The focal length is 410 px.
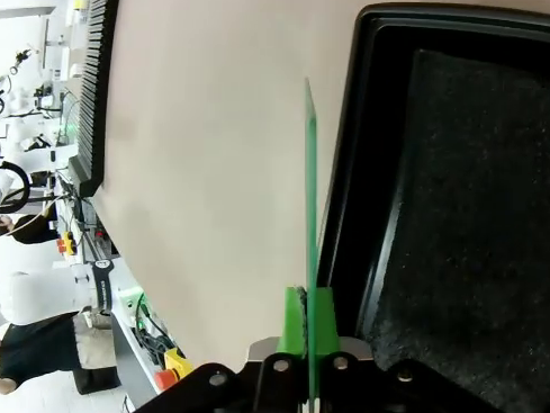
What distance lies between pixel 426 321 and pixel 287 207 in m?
0.125

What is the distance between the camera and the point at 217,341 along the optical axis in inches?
14.73

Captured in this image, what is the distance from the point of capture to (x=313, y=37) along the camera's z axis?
0.229 m

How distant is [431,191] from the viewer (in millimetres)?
163

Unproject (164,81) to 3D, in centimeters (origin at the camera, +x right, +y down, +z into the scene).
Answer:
(-12.5, -13.9, 42.9)

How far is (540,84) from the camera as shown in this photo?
0.118 metres

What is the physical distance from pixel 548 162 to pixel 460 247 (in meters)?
0.050

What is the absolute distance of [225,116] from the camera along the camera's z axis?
0.323 meters

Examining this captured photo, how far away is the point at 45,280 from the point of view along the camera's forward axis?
83.0cm

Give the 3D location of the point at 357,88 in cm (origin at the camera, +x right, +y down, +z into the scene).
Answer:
(3.5, -5.1, 16.6)

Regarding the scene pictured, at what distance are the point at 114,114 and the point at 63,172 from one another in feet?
4.600

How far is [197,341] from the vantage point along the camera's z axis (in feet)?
1.367

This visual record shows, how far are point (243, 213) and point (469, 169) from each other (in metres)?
0.195

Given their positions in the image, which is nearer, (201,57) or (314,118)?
(314,118)

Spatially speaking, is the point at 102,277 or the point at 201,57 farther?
the point at 102,277

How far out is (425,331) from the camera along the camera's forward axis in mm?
168

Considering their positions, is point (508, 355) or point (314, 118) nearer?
point (508, 355)
